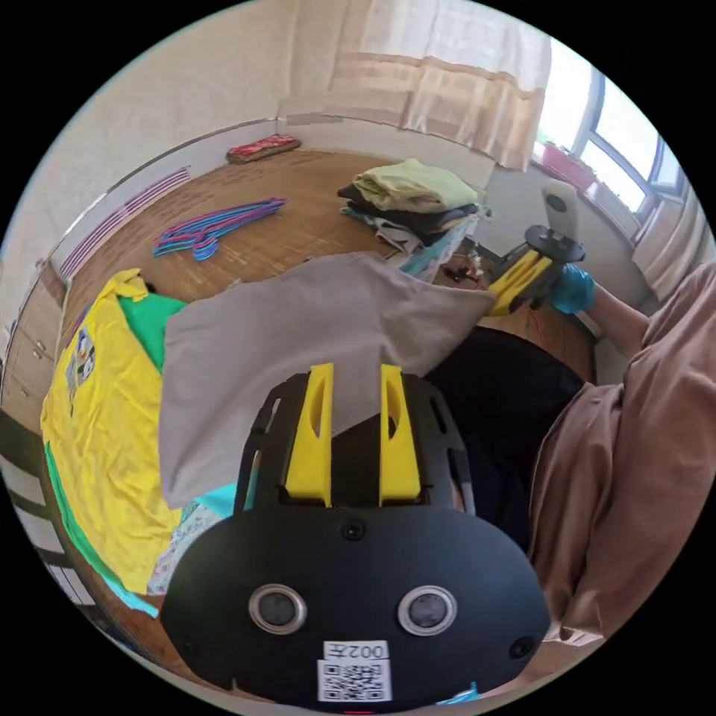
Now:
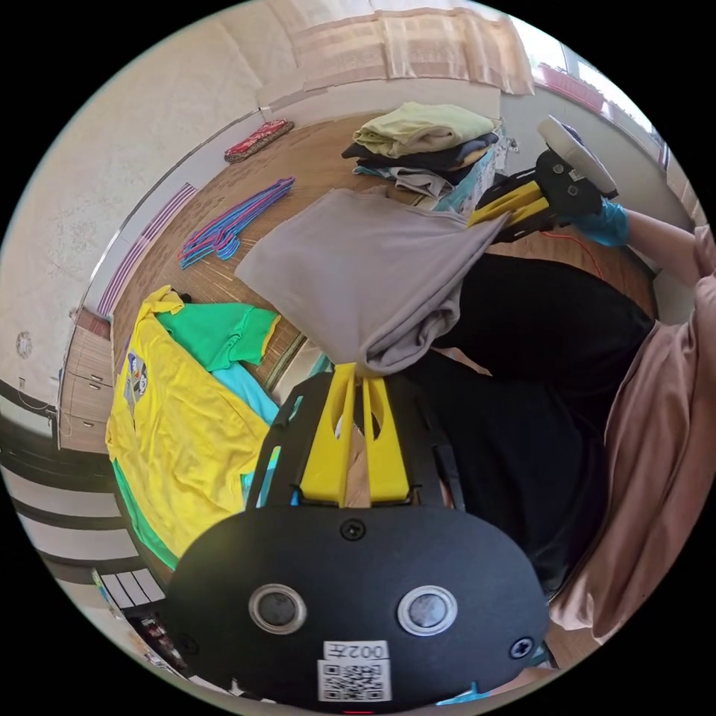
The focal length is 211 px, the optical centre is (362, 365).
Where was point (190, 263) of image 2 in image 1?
[163, 253]
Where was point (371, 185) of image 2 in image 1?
[355, 229]
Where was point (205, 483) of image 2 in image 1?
[141, 492]
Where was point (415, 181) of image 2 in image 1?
[394, 236]
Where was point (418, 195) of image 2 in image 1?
[393, 248]
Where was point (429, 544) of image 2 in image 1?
on the gripper
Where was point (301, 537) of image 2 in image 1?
on the gripper
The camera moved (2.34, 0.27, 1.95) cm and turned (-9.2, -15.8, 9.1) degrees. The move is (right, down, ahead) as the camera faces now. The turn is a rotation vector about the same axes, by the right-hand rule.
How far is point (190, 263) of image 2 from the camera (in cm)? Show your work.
In image 1: (163, 253)
Lens distortion: too large to triangulate
Depth ≈ 57.6 cm
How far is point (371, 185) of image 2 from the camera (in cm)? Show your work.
In image 1: (355, 229)
Lens distortion: too large to triangulate
Depth ≈ 44.1 cm
